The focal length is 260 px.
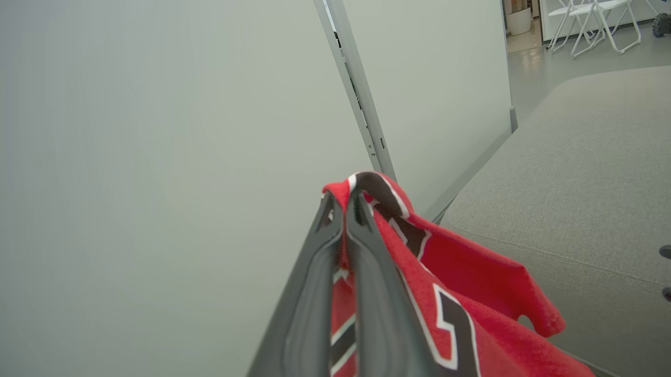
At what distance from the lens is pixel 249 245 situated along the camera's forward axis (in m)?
0.59

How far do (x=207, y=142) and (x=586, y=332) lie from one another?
2.567 ft

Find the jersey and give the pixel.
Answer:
[472, 272]

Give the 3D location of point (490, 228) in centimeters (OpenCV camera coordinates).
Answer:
(33.2, 10.5, 54.2)

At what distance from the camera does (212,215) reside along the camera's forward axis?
53.5 cm

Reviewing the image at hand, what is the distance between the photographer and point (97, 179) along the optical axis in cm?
41.0

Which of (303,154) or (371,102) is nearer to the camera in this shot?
(303,154)

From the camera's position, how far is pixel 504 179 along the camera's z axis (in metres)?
0.63

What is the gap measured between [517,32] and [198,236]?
578.4 cm

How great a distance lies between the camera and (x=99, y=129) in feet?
1.32

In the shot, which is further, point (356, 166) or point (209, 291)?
point (356, 166)

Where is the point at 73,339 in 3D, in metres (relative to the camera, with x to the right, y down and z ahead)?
(-0.460, 0.280, 0.414)

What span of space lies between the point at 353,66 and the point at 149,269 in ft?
2.23

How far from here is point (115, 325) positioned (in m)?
0.45

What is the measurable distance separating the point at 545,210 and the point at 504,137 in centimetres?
103.1

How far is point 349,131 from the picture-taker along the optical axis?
0.73 meters

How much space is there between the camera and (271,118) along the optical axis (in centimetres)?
58.8

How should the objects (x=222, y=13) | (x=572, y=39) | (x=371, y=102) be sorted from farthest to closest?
(x=572, y=39) > (x=371, y=102) > (x=222, y=13)
